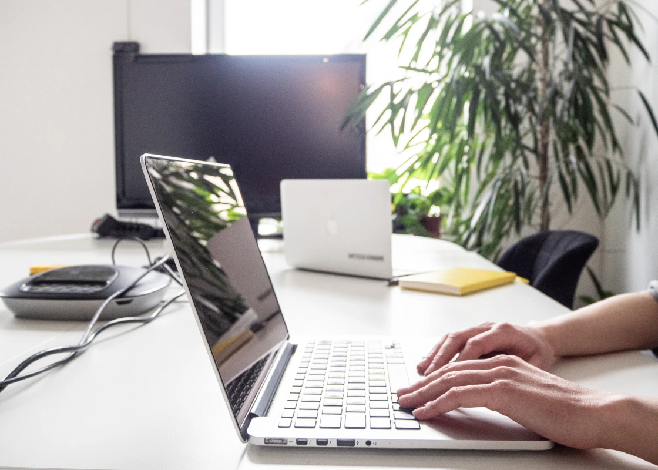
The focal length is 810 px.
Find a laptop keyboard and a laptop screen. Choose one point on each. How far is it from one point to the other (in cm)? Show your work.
Laptop keyboard: at (348, 388), depth: about 64.8 cm
Laptop screen: at (219, 269), depth: about 66.3 cm
Offset across the image: about 14.1 cm
Depth offset = 66.3 - 64.8 = 1.5 cm
Total distance = sqrt(offset across the image^2 + depth offset^2) = sqrt(14.1^2 + 1.5^2) = 14.2 cm
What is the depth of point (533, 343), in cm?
71.8
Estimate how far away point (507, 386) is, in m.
0.587
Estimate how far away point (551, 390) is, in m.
0.589
